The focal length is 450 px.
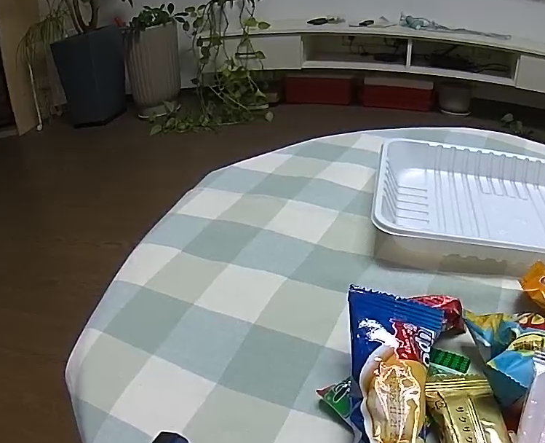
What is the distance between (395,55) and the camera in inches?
81.05

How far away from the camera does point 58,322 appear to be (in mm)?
1121

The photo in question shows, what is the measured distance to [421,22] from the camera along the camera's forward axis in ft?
6.347

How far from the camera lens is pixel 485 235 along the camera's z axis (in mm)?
377

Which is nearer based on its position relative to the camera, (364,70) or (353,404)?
(353,404)

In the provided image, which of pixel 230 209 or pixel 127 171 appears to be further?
pixel 127 171

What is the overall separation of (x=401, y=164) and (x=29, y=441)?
942 millimetres

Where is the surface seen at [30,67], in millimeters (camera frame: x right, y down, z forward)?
(-1569, -1030, 2448)

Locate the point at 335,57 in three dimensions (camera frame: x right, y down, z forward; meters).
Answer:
(0.266, -0.805, 2.090)

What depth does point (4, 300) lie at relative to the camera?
123.6 centimetres

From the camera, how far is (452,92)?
1.992m

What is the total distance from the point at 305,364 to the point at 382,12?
218.6 cm

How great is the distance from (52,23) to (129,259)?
254.5cm

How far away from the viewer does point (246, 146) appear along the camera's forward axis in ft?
6.067

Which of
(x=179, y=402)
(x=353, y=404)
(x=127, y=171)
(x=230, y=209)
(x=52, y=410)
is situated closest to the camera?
(x=353, y=404)

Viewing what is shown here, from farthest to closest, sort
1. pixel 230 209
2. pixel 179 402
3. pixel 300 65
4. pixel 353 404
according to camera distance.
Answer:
1. pixel 300 65
2. pixel 230 209
3. pixel 179 402
4. pixel 353 404

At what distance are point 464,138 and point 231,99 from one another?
1.629m

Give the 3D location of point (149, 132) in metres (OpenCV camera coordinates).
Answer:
(-0.618, -0.449, 2.155)

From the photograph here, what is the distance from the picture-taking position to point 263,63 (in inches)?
80.01

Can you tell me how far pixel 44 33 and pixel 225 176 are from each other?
2492 mm

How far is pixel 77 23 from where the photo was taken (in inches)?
86.85

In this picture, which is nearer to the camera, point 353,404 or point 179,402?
point 353,404

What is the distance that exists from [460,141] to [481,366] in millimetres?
387
